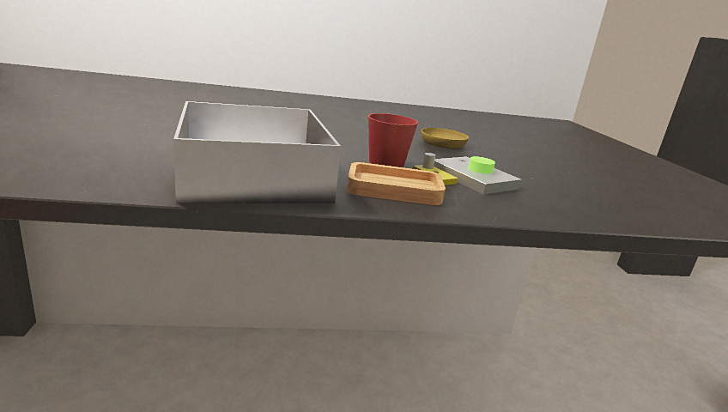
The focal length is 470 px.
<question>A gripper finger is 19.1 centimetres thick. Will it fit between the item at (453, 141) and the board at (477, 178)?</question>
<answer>No.</answer>
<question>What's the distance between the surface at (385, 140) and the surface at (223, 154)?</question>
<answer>30.7 centimetres.</answer>
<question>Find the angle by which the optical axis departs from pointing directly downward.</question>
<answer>68 deg.</answer>
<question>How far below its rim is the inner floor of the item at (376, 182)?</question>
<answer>1.4 centimetres.</answer>
